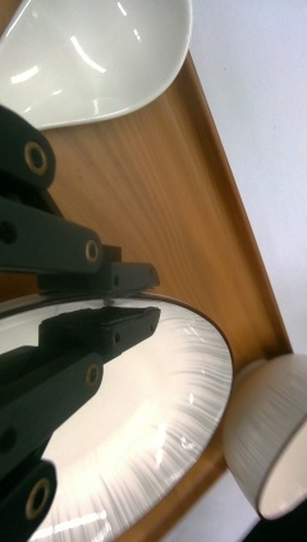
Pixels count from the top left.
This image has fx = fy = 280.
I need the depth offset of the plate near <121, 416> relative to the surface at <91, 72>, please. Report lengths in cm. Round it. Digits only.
8
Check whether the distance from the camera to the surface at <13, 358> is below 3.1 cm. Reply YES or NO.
NO
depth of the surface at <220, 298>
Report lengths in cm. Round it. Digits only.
18
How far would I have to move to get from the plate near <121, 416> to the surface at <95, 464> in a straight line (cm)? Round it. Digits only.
3
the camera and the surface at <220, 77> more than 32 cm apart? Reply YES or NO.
NO
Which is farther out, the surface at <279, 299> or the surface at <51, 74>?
surface at <279, 299>
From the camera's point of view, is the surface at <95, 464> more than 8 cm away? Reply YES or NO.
YES
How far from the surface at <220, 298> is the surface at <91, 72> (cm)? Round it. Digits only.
14
